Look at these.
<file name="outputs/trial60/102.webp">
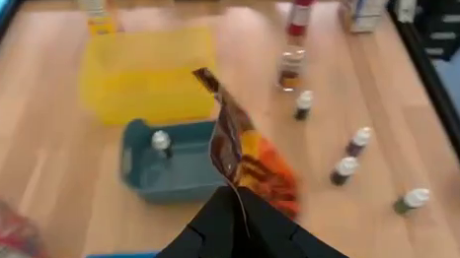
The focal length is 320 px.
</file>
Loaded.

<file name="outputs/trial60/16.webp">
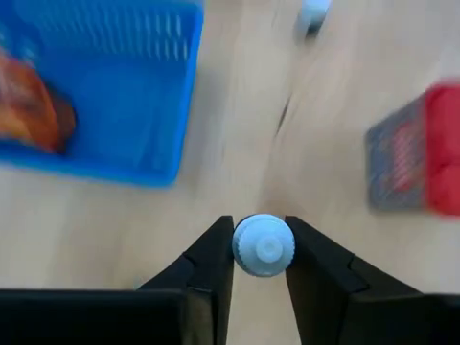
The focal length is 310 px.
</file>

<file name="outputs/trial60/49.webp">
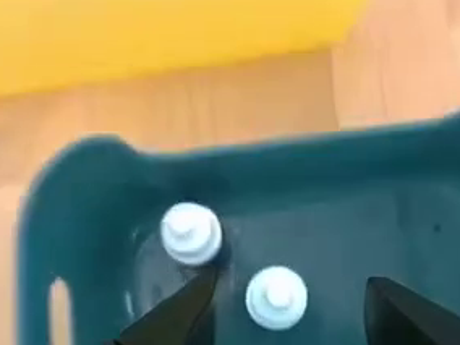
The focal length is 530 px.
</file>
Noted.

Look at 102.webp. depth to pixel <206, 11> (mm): 617
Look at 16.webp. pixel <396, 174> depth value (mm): 180
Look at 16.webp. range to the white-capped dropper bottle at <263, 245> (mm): 80
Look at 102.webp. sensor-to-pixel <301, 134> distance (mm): 456
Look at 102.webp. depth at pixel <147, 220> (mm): 375
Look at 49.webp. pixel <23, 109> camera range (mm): 207
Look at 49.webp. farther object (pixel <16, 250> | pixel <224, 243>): pixel <224, 243>
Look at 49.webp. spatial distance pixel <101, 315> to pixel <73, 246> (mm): 26
